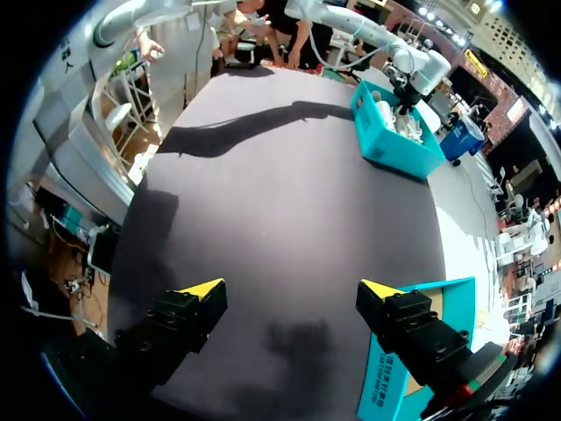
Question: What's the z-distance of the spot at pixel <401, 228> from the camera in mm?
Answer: 475 mm.

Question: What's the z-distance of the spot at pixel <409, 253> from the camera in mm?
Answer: 447 mm.

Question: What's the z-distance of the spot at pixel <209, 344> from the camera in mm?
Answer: 276 mm.

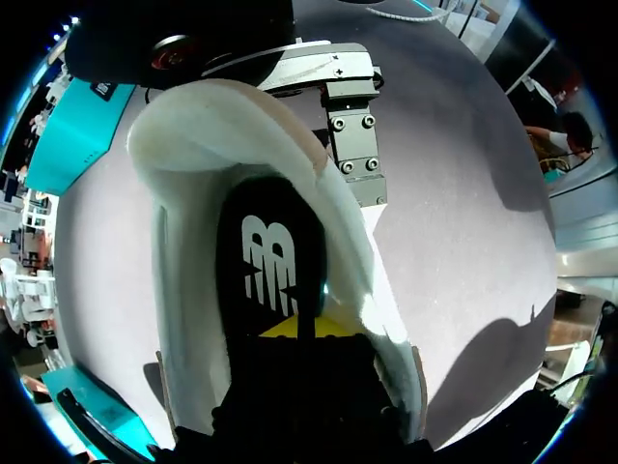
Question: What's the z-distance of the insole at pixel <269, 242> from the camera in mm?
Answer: 104 mm.

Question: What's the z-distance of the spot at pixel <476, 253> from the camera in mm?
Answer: 131 mm.

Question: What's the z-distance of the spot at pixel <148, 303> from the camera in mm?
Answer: 147 mm.

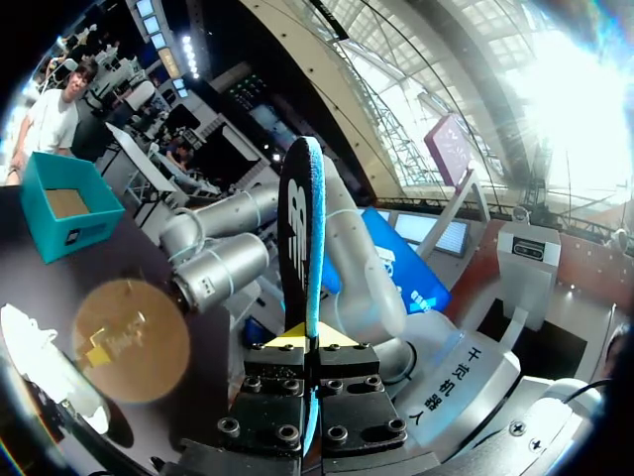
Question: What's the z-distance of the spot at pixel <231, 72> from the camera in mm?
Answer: 4590 mm.

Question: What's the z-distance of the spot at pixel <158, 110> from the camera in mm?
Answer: 4352 mm.

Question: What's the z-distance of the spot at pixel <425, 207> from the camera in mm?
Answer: 4396 mm.

